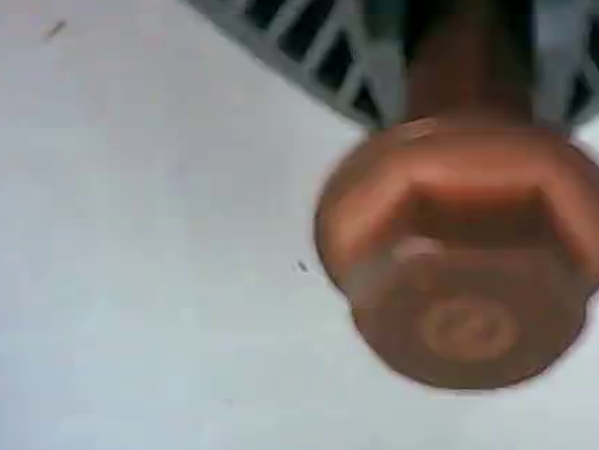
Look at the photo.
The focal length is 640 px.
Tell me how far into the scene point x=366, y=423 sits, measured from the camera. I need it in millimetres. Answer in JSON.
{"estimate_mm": 307}
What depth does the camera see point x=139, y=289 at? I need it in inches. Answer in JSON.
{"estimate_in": 12.9}
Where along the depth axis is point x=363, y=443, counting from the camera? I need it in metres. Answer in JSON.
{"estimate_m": 0.304}
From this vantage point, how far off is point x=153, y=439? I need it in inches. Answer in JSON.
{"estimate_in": 12.0}
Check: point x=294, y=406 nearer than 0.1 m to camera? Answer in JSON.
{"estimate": false}
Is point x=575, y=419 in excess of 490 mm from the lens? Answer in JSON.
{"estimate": false}
